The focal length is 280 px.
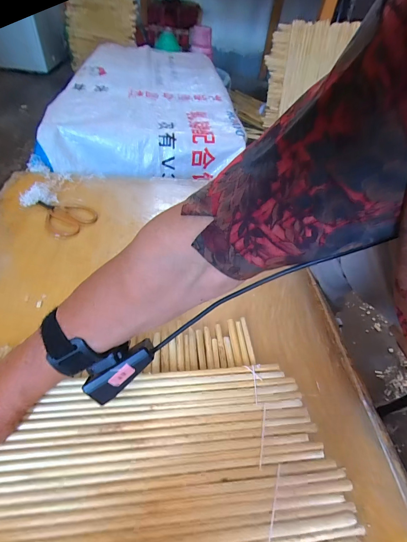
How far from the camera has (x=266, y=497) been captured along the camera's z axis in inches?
9.42

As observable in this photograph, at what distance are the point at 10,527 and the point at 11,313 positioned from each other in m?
0.222

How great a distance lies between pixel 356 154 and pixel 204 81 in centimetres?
88.2

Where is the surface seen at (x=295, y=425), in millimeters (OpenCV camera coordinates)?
(93, 157, 280)

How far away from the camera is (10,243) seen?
423mm

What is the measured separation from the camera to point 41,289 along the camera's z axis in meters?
0.378

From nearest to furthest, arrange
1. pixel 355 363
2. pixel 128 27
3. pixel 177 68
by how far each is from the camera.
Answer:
pixel 355 363 → pixel 177 68 → pixel 128 27

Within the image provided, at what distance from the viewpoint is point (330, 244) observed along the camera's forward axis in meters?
0.173

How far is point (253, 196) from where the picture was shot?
16.2 cm

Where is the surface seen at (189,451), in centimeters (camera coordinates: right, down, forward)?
(-1.3, 16.8, 25.7)

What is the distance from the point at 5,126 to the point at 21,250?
102.1 centimetres

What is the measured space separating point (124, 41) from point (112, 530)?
149.5 centimetres

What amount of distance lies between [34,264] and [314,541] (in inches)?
17.62

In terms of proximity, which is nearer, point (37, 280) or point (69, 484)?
point (69, 484)

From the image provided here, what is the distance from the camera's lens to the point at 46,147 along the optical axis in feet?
1.866

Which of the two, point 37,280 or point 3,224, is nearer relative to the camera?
point 37,280

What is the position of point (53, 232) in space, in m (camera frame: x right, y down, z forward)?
(-0.246, -0.064, 0.451)

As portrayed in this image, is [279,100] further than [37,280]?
Yes

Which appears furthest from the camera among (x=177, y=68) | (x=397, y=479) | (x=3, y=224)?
(x=177, y=68)

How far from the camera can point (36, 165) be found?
21.99 inches

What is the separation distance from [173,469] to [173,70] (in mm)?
1080

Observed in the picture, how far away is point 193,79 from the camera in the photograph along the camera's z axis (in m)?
0.854

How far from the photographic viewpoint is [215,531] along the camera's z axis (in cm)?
22.2
